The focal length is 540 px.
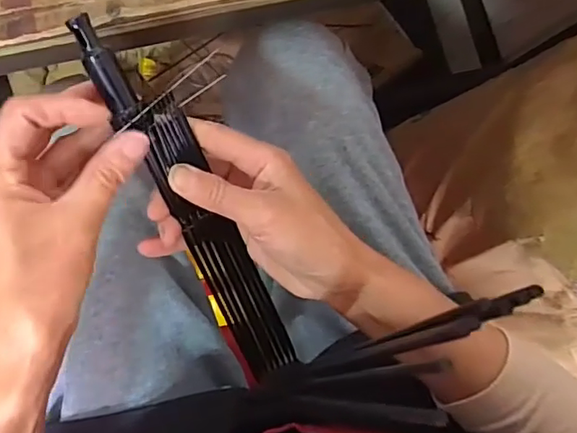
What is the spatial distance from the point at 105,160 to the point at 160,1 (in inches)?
5.69

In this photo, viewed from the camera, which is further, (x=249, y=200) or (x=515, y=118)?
(x=515, y=118)

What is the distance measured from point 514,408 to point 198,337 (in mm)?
231

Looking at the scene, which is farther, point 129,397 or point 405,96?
point 405,96

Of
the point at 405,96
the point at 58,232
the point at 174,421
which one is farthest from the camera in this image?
the point at 405,96

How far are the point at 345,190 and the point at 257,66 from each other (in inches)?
5.02

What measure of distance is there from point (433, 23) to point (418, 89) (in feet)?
0.494

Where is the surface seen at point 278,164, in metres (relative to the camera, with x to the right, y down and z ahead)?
(-0.008, -0.033, 0.332)

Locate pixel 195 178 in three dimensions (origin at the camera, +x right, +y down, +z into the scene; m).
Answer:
(-0.056, -0.023, 0.315)

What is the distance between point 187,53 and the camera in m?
1.057

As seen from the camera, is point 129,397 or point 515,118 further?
point 515,118

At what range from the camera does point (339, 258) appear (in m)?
0.327

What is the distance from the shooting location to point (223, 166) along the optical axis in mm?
345

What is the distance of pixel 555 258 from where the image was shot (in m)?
0.569

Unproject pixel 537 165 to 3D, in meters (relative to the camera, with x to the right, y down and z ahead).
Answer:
(0.251, -0.058, 0.593)

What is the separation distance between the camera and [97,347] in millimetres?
417

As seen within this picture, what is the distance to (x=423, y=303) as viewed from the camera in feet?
1.155

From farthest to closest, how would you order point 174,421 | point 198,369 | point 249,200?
point 198,369 → point 174,421 → point 249,200

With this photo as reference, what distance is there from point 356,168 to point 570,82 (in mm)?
290

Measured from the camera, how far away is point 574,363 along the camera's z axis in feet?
2.136

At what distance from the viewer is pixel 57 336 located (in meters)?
0.260

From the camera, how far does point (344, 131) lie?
439mm

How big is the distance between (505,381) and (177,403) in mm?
228
